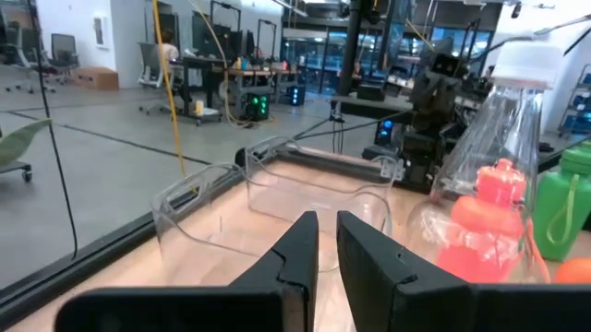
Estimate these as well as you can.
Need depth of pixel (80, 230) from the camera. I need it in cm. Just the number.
180
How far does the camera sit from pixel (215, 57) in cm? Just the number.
438
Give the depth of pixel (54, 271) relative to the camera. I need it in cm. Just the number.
33
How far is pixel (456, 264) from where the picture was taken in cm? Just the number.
21
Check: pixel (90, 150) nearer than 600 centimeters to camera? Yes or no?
yes
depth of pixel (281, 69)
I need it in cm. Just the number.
515
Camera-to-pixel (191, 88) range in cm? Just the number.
455
